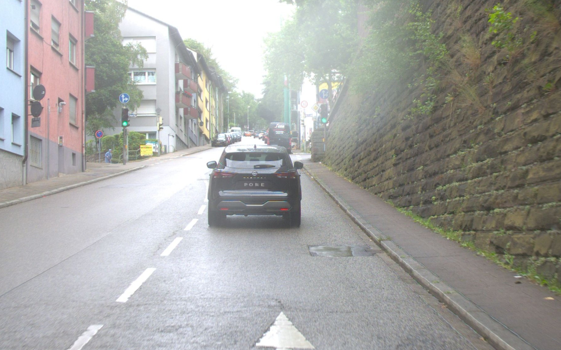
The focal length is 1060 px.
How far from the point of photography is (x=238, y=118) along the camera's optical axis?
19714 mm

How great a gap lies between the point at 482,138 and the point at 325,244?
10.1 feet

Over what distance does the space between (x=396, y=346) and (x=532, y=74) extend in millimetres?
6682

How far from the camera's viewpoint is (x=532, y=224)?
12.5m

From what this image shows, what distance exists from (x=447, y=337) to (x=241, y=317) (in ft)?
6.57

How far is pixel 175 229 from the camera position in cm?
2010

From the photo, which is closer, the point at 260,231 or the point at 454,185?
the point at 454,185

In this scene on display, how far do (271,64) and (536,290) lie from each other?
5406 cm

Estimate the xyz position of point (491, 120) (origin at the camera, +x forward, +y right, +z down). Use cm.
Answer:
(1620, 322, -84)

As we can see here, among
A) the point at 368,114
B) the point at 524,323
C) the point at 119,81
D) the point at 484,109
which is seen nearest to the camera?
the point at 524,323

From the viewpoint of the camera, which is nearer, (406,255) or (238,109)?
(406,255)

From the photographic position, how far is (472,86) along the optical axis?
1807cm

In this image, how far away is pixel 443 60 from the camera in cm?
2117

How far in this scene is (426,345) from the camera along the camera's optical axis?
865cm

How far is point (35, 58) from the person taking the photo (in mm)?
38455

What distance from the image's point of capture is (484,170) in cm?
1587

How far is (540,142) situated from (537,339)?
493cm

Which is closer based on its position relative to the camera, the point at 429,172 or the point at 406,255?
the point at 406,255

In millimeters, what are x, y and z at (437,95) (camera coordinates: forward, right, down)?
(21184, 3146, -1592)

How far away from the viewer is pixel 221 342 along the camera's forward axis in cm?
868

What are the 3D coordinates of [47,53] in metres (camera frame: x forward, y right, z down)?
(41.23, -9.08, -4.73)

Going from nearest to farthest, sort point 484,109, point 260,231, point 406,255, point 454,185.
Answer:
1. point 406,255
2. point 484,109
3. point 454,185
4. point 260,231

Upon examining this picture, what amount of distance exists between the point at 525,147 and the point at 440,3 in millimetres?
11739
